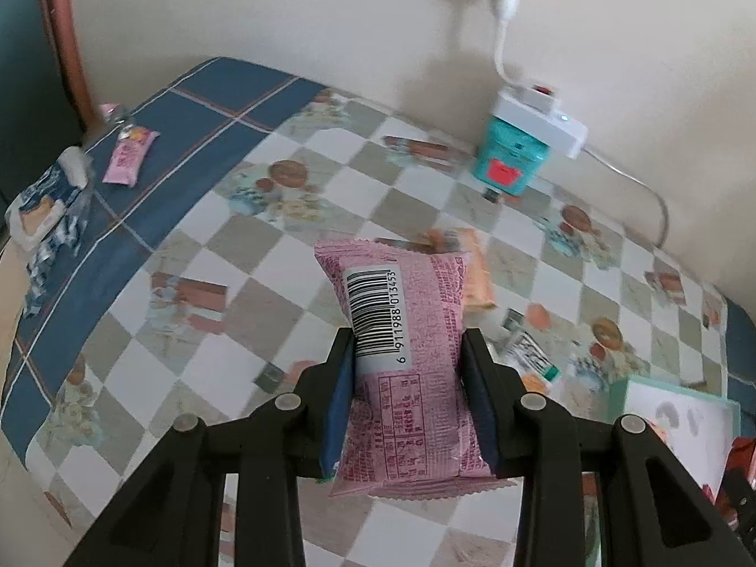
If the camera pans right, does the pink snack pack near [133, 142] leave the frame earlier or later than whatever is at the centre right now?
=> earlier
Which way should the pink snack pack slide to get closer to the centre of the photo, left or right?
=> right
